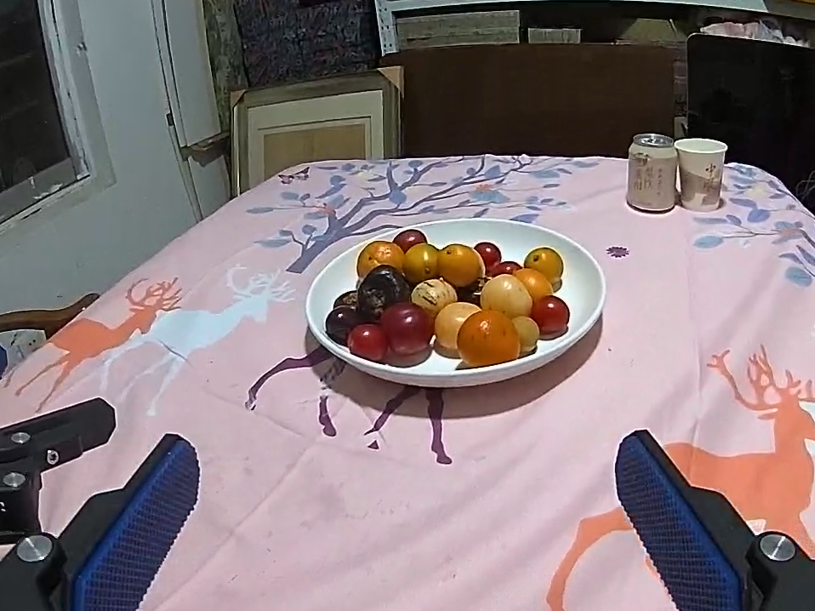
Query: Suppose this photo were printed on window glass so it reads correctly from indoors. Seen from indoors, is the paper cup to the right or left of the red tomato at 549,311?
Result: right
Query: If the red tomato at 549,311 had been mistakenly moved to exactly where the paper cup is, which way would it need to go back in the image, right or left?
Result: left
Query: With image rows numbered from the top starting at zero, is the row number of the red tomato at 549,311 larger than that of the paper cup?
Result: yes
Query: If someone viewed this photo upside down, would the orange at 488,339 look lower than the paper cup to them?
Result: no
